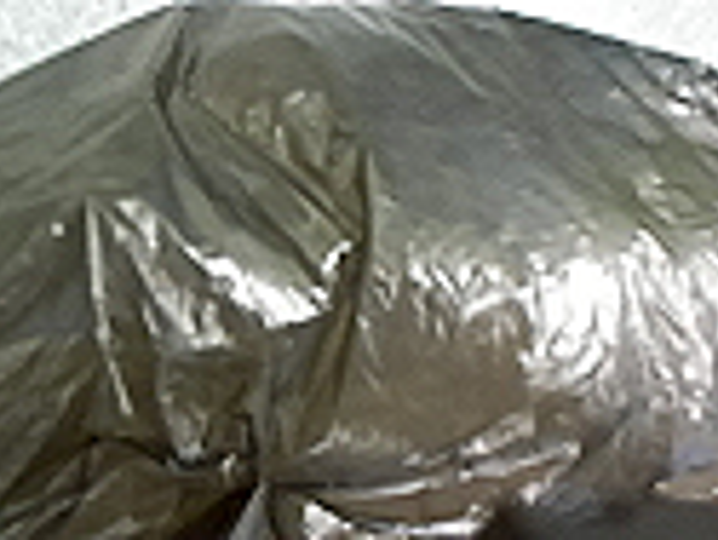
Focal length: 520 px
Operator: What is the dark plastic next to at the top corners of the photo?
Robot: It is next to a pale, whitish surface.
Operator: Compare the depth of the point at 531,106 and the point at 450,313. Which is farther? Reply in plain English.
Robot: I think the point at 531,106.
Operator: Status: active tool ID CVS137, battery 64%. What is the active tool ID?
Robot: The active tool ID is CVS137.
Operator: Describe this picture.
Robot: A blurry close-up shows shiny, dark, crumpled plastic that looks like a bag, with a pale surface behind it at the top.
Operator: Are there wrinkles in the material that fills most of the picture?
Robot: Yes, it is creased and wrinkled all over.
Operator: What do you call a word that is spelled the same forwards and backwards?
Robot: A palindrome.
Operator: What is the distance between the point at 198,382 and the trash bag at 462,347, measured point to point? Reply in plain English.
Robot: It's about 58 mm.
